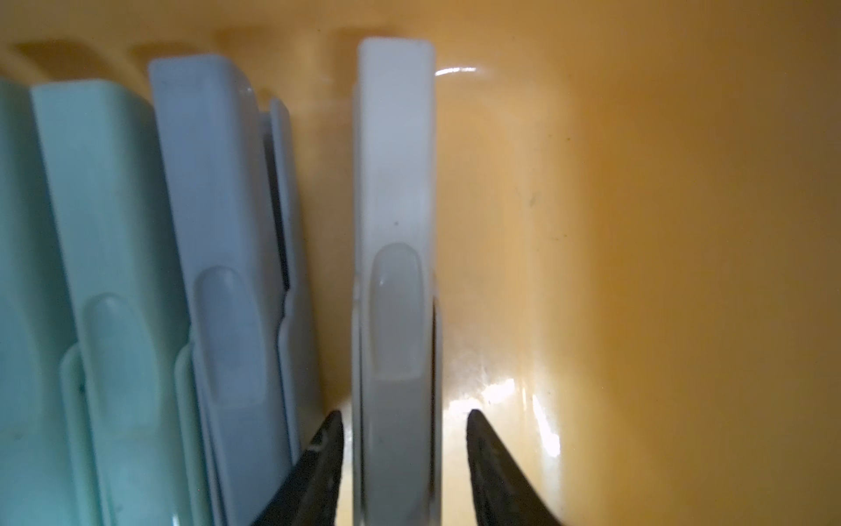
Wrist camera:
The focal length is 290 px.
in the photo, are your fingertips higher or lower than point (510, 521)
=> Higher.
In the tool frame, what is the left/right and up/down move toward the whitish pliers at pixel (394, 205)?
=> 0.004 meters left, then 0.066 meters up.
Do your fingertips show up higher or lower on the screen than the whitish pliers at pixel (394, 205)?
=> Lower.
